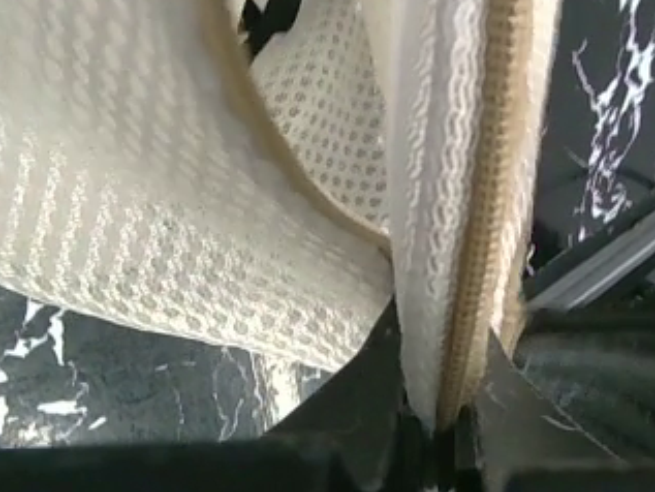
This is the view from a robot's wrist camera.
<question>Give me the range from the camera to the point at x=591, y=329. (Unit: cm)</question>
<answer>19.5 cm</answer>
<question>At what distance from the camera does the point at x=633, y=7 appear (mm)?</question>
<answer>405 mm</answer>
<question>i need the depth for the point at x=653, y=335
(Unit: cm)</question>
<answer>18.7 cm</answer>
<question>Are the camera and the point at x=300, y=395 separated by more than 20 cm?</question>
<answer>Yes</answer>
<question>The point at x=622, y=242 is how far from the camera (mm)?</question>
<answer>498 mm</answer>
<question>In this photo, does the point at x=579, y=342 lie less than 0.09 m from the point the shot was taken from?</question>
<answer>No</answer>
